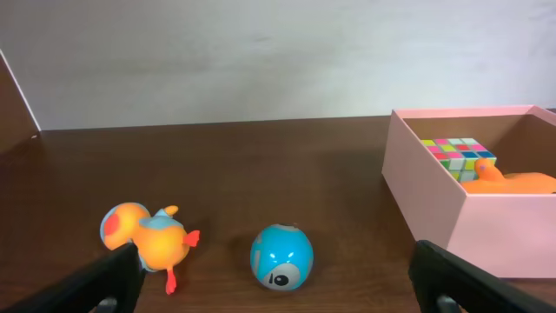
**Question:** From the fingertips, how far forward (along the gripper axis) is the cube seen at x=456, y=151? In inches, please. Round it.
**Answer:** 10 inches.

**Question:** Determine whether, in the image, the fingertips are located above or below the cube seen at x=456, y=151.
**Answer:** In the image, the fingertips are below the cube seen at x=456, y=151.

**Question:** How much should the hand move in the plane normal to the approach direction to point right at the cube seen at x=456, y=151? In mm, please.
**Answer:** It's 229 millimetres to the right and 80 millimetres down in the gripper's frame.

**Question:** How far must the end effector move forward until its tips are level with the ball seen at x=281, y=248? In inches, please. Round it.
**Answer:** 4 inches forward.

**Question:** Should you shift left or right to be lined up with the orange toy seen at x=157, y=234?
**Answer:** The answer is left.

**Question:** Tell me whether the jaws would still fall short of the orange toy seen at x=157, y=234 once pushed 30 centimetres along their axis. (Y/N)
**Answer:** N.

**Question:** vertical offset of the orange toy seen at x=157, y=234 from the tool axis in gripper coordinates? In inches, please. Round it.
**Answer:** You'd move 5 inches down.

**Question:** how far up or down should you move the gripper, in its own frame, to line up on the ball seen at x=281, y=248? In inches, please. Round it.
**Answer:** Go 4 inches down.

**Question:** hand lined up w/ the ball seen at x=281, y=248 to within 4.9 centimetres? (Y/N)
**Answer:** N.

